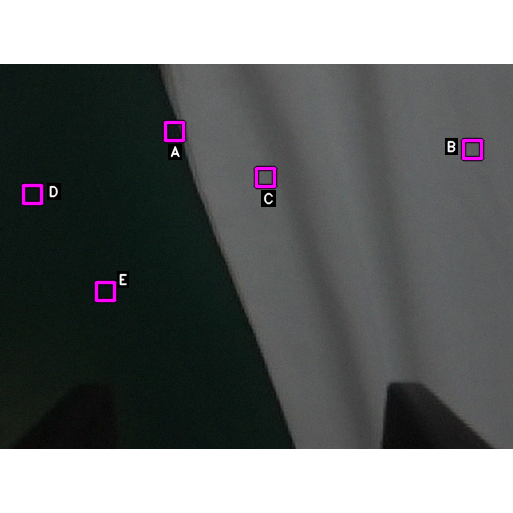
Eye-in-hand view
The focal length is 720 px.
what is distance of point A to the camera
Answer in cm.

29.9cm

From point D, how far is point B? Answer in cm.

18.0cm

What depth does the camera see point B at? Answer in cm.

28.9cm

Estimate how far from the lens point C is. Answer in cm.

29.4cm

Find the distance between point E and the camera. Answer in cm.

29.4cm

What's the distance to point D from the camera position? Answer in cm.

29.9cm

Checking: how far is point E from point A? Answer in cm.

7.2cm

